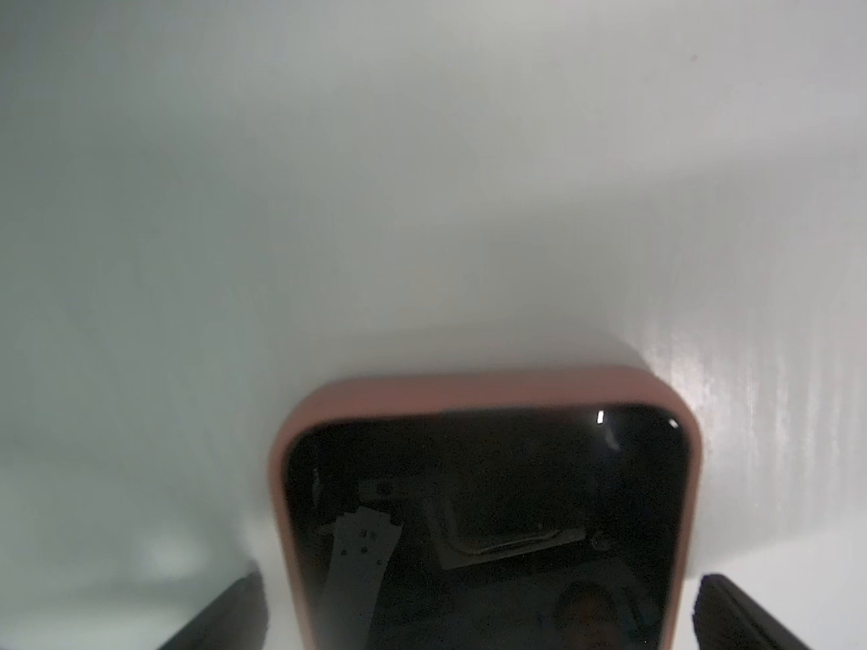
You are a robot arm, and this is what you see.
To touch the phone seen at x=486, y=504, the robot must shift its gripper zero centimetres to the right, three centimetres up and one centimetre back.
